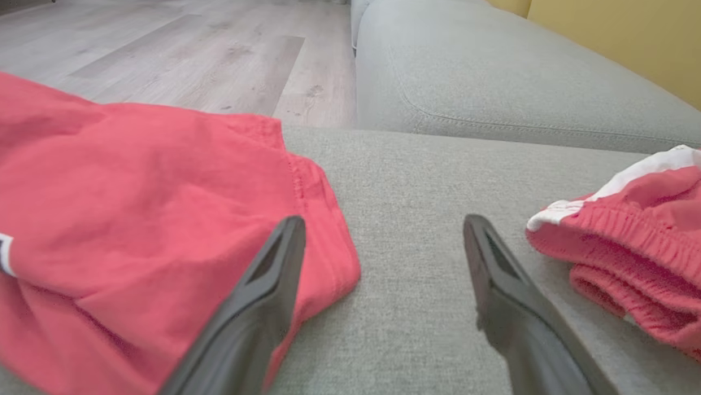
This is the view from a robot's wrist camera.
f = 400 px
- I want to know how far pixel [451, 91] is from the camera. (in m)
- 0.55 meters
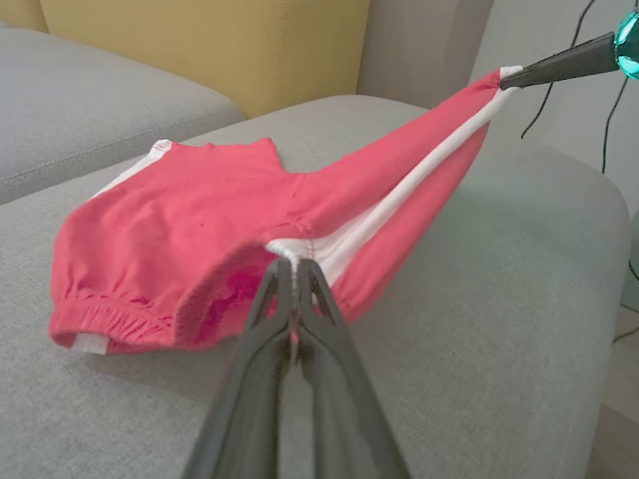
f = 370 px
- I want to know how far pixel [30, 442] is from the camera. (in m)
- 0.16 meters
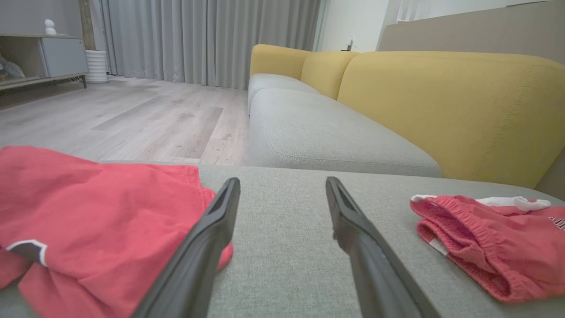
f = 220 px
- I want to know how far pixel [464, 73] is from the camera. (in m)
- 0.66 meters
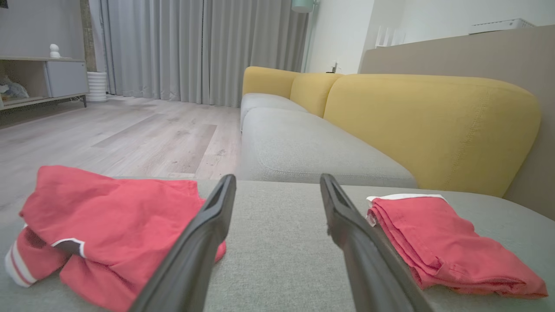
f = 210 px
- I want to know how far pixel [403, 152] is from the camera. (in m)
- 0.83 meters
